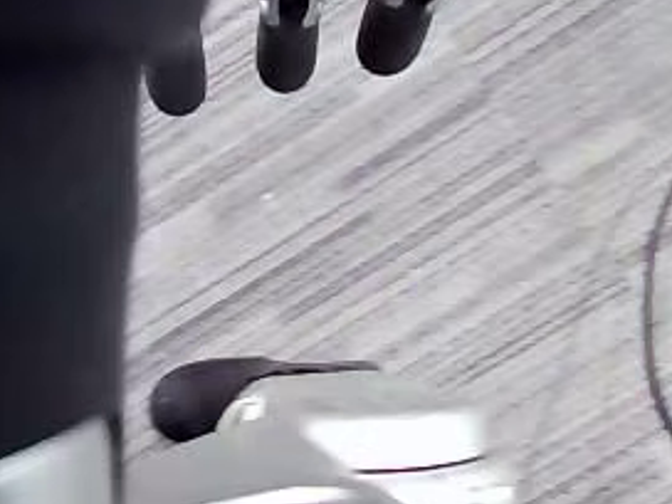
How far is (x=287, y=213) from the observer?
0.613 metres

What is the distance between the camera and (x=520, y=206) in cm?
60.1

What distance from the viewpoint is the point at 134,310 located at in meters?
0.612

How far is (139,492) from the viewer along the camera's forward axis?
0.593ft

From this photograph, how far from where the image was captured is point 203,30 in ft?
2.120

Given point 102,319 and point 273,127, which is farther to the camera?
point 273,127

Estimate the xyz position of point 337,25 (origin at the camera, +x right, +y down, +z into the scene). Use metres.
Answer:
(-0.001, -0.192, 0.636)

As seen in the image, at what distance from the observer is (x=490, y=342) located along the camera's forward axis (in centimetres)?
58.7

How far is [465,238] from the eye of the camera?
23.59 inches

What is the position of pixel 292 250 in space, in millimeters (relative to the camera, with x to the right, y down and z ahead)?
(-37, -2, 608)

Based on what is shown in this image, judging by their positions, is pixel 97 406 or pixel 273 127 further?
pixel 273 127

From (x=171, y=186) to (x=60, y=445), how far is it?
57.1 centimetres

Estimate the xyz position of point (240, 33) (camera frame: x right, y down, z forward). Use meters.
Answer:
(-0.084, -0.192, 0.643)

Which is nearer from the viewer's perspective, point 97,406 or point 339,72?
point 97,406

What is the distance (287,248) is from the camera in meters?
0.609

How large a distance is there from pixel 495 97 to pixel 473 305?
0.164 metres

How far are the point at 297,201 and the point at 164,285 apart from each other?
13.2 centimetres

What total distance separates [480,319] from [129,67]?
0.538m

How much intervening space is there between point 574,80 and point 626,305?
17.4 centimetres

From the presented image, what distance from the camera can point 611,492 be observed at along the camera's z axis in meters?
0.572

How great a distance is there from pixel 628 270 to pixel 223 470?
1.504 feet
